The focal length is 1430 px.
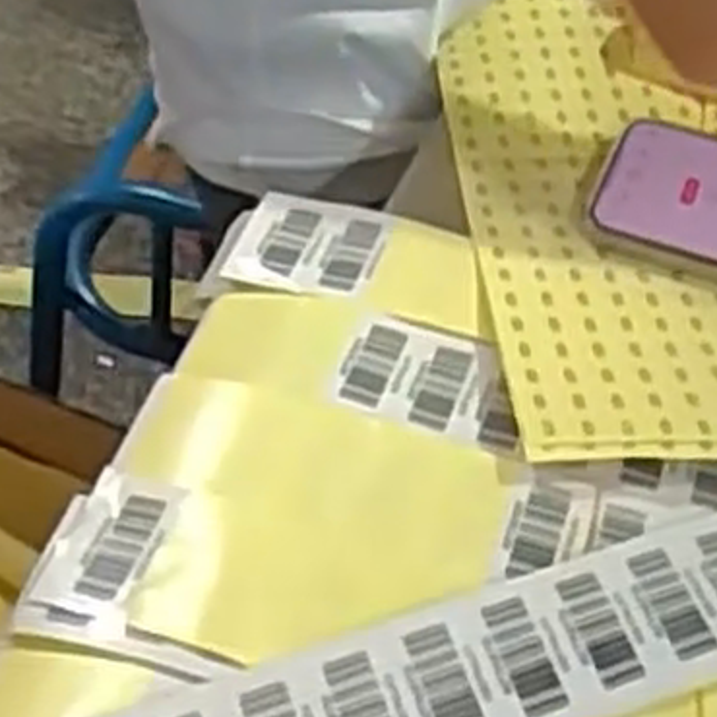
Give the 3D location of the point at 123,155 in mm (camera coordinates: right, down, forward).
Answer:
(-140, -121, 864)

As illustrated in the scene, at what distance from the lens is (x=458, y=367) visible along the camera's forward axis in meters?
0.523

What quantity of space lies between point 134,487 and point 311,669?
3.58 inches

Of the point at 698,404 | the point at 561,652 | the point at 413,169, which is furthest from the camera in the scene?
the point at 413,169

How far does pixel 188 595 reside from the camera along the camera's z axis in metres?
0.459

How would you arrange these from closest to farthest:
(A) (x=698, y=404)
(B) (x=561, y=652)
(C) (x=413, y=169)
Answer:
1. (B) (x=561, y=652)
2. (A) (x=698, y=404)
3. (C) (x=413, y=169)

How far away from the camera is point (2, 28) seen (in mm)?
1736

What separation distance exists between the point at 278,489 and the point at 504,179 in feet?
0.601

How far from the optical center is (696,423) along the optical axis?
0.494m

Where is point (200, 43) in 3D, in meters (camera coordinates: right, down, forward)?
(-0.078, -0.154, 0.702)

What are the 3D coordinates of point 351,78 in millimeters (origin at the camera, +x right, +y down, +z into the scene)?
(-4, -132, 669)

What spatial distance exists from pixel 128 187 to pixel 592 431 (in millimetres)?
468

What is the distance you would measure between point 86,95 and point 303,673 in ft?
4.373

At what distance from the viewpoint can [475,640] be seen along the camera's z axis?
443 mm

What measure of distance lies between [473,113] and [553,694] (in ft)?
0.920

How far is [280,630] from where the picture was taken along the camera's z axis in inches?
17.67

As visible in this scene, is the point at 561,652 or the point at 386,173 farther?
the point at 386,173

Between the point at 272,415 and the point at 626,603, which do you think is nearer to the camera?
the point at 626,603

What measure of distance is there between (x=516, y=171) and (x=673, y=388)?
0.138 m

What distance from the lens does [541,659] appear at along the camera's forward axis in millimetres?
440

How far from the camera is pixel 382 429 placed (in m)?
0.504

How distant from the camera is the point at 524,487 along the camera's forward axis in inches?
18.93

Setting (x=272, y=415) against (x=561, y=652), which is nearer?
(x=561, y=652)
